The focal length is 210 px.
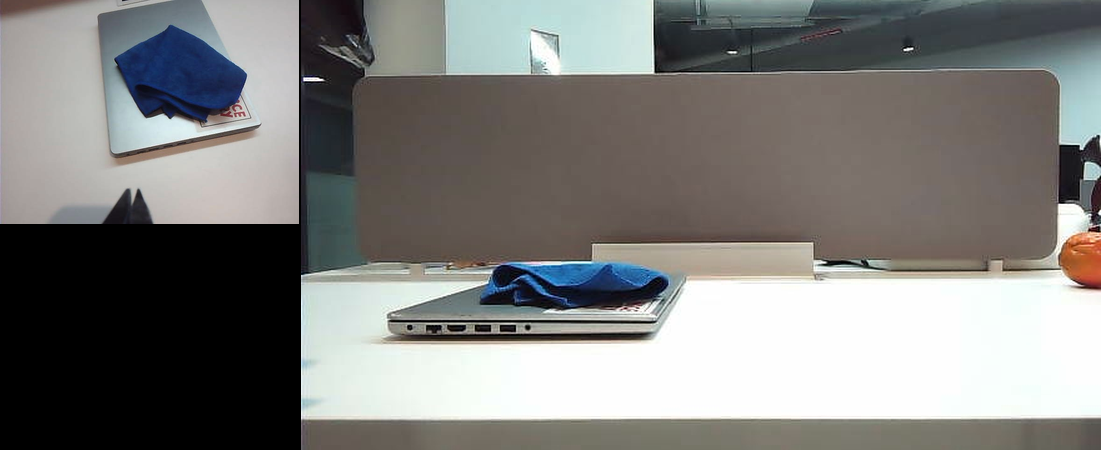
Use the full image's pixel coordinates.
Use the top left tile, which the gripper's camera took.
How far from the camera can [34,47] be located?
45.9 cm

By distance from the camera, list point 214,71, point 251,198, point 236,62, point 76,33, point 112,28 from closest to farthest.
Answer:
point 251,198 < point 214,71 < point 236,62 < point 112,28 < point 76,33

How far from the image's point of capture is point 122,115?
0.336 meters

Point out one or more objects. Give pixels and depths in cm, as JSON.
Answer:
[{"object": "laptop", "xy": [126, 117], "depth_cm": 33.5}, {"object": "white table", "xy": [47, 140], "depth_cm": 34.9}, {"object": "blue rag", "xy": [182, 70], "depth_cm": 33.4}]

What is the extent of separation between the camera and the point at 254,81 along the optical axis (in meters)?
0.373

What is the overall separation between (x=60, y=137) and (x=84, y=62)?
0.532 feet

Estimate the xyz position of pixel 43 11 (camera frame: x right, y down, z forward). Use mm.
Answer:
(-269, -248, 519)

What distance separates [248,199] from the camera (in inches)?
11.16

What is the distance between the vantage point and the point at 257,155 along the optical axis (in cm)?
31.1

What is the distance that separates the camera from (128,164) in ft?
1.045

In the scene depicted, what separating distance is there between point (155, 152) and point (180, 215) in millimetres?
92

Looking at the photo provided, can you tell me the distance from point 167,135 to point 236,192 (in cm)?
12.2

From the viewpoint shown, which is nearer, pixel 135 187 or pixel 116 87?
pixel 135 187

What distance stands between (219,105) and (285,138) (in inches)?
4.44

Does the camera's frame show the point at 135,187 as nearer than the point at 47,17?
Yes

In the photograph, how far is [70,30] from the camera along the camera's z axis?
1.563ft

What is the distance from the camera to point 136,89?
0.342 m

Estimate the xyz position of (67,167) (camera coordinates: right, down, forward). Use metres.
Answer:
(-0.131, 0.083, 0.324)
